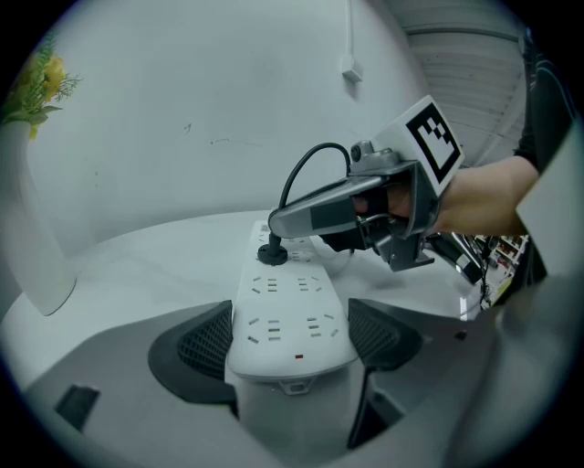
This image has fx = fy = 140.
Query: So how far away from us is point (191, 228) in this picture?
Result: About 25.1 cm
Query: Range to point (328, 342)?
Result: About 7.5 cm
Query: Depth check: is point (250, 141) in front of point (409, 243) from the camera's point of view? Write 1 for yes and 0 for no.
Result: 0
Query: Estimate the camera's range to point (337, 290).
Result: About 16.5 cm
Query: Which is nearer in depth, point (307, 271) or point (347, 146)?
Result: Point (307, 271)
